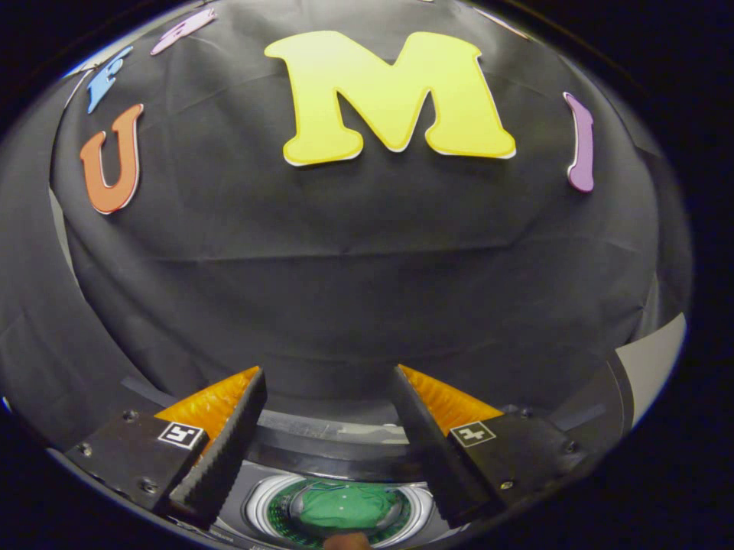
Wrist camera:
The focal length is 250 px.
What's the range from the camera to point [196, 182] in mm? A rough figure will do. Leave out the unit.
343
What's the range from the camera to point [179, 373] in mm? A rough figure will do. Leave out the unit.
647
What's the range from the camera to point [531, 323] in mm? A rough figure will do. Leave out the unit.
496
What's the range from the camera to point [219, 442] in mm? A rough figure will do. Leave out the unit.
58
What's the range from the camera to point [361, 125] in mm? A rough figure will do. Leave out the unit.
305
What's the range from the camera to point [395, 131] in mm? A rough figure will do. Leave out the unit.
306
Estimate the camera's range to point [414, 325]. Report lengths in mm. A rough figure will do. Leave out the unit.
496
